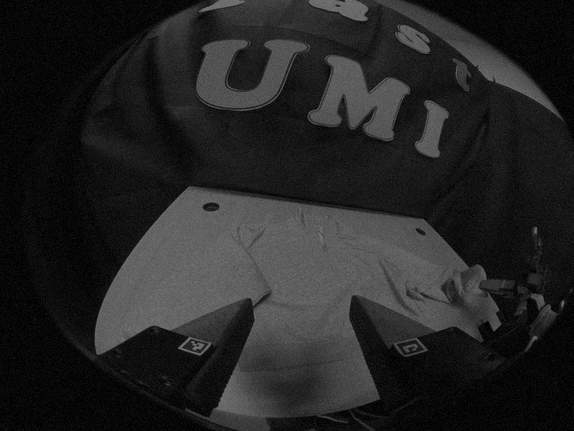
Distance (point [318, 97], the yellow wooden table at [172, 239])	59.5 cm.
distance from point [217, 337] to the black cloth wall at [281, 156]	58.9 cm.
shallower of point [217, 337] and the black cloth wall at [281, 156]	Point [217, 337].
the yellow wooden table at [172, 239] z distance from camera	41.3 cm.
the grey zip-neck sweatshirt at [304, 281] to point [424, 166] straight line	68.3 cm.
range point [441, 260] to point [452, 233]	38.1 cm.
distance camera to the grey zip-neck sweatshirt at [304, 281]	38.9 cm.
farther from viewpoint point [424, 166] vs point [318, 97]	Point [424, 166].
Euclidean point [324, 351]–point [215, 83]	76.7 cm.
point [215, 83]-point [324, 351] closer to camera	Point [324, 351].
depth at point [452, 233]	72.1 cm.
